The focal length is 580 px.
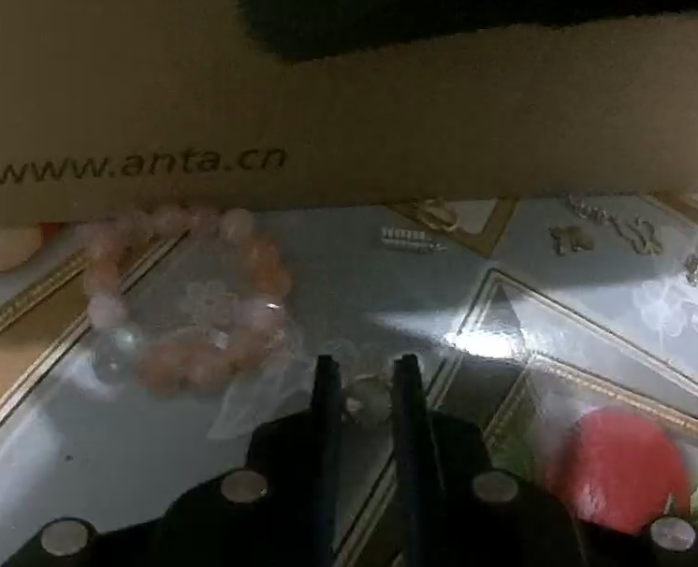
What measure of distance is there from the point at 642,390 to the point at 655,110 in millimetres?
86

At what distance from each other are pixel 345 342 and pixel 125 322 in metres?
0.053

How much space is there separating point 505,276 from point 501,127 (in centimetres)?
4.2

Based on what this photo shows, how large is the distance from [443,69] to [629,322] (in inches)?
3.72

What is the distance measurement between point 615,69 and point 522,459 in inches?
4.13

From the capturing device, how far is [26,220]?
136mm

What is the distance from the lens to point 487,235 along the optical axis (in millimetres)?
168

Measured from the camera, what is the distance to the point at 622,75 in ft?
0.457

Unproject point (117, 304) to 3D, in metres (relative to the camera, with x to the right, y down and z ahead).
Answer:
(-0.055, 0.006, 0.130)

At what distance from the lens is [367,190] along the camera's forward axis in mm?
159

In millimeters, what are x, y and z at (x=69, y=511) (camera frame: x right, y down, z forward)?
(-56, 47, 101)

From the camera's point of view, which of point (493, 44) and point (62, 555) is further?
point (493, 44)

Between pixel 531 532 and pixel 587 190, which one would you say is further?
pixel 587 190

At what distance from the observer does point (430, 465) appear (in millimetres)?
85

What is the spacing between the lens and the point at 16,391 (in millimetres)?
112

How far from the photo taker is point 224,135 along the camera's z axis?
0.132m

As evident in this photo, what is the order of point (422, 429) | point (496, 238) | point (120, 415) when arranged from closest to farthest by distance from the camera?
point (422, 429) < point (120, 415) < point (496, 238)

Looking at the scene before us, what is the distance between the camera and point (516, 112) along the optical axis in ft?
0.475

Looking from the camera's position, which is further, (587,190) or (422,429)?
(587,190)

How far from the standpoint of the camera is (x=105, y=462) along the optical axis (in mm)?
109

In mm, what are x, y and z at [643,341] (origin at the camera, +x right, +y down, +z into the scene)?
(88, 19, 157)

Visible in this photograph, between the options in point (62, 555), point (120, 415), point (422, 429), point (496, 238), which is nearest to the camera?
point (62, 555)

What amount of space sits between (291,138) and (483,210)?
0.224ft
